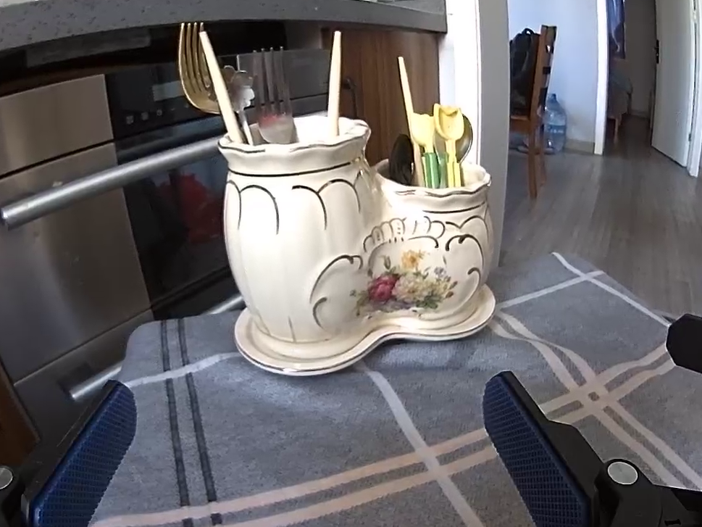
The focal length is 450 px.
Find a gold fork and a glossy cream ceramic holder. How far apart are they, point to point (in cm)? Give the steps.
Gold fork: pixel (190, 71), depth ~ 24.2 cm
Glossy cream ceramic holder: pixel (355, 245), depth ~ 23.6 cm
Gap in the image plane ~ 14.1 cm
Depth gap = 24.2 - 23.6 = 0.6 cm
Total distance = sqrt(gap in the image plane**2 + depth gap**2) = sqrt(14.1**2 + 0.6**2) = 14.1 cm
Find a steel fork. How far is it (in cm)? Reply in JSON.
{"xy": [277, 127], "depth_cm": 26.9}
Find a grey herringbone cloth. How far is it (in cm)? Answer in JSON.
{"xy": [311, 506], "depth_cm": 19.5}
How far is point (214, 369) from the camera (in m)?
0.29
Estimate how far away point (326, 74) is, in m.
0.68
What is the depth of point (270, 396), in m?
0.27
